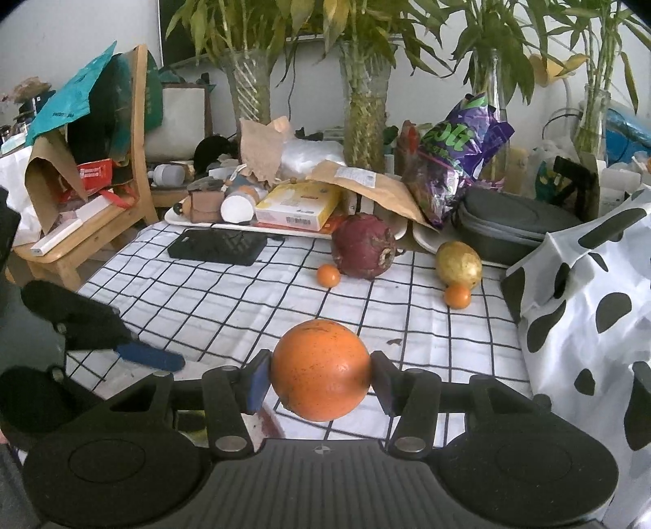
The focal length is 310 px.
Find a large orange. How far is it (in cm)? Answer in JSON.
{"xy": [320, 360], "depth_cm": 11.8}
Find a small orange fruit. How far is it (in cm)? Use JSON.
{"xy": [457, 294], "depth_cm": 31.2}
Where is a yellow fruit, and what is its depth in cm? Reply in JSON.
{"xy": [457, 261], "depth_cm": 32.3}
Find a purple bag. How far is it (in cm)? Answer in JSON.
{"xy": [455, 151], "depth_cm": 37.7}
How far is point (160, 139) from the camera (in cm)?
83.7
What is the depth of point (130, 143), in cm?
72.0
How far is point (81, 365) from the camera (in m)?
0.257
